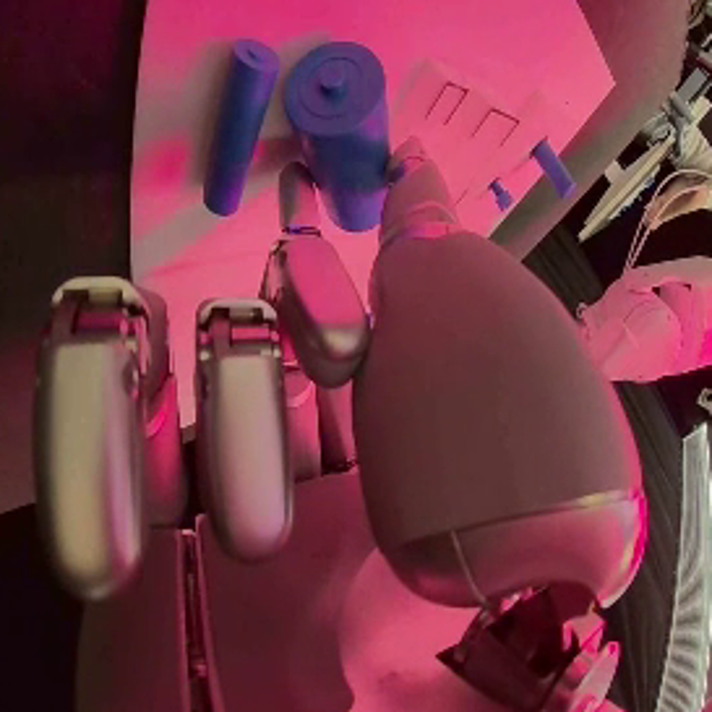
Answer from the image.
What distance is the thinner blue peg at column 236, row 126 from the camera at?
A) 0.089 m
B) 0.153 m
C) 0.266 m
A
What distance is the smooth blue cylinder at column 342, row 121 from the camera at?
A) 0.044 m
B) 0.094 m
B
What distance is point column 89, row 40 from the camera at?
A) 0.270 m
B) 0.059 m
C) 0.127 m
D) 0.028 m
B
